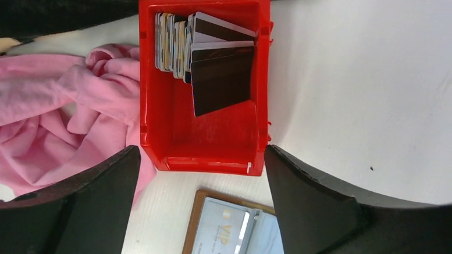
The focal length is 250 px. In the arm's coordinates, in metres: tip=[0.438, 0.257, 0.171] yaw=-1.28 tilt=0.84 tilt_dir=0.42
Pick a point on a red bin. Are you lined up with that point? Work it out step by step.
Red bin: pixel (203, 163)
Going straight down, the gripper lands at: (222, 127)
Error right in the image ≈ -0.018 m
Error up in the image ≈ -0.036 m
Image right, in the arm's axes = (cos(yaw), sin(yaw)) = (cos(-1.28), sin(-1.28)) = (0.287, -0.958)
Image up, in the arm's axes = (-sin(yaw), cos(yaw)) = (0.958, 0.287)
Move = error right × image right + error up × image up = -0.018 × (0.287, -0.958) + (-0.036) × (0.958, 0.287) = (-0.040, 0.007) m
Goal = tip + move = (0.438, 0.257) + (-0.040, 0.007) = (0.398, 0.264) m
Distance to move = √((-0.040)² + 0.007²) = 0.041 m
Lined up (within 0.02 m)? 0.041 ≥ 0.02, so no
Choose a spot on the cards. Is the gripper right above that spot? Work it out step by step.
Cards: pixel (203, 57)
Going straight down, the gripper lands at: (222, 127)
Error right in the image ≈ -0.013 m
Error up in the image ≈ 0.073 m
Image right, in the arm's axes = (cos(yaw), sin(yaw)) = (cos(-1.28), sin(-1.28)) = (0.287, -0.958)
Image up, in the arm's axes = (-sin(yaw), cos(yaw)) = (0.958, 0.287)
Move = error right × image right + error up × image up = -0.013 × (0.287, -0.958) + 0.073 × (0.958, 0.287) = (0.066, 0.033) m
Goal = tip + move = (0.438, 0.257) + (0.066, 0.033) = (0.504, 0.290) m
Distance to move = √(0.066² + 0.033²) = 0.074 m
Lined up (within 0.02 m)? 0.074 ≥ 0.02, so no
